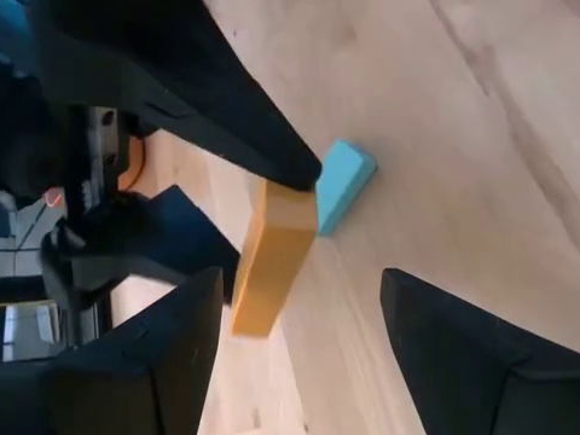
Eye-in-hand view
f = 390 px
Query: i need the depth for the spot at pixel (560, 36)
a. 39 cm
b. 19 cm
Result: b. 19 cm
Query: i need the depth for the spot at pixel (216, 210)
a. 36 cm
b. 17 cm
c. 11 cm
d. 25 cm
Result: a. 36 cm
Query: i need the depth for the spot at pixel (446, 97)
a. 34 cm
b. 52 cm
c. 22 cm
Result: c. 22 cm
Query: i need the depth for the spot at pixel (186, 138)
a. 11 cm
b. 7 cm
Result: a. 11 cm
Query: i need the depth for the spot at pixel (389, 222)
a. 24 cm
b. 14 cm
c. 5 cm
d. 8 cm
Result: a. 24 cm
